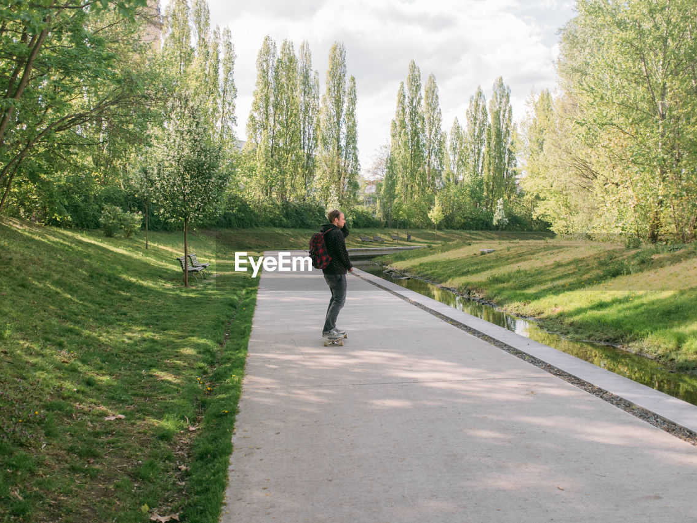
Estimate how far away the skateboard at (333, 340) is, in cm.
798.0
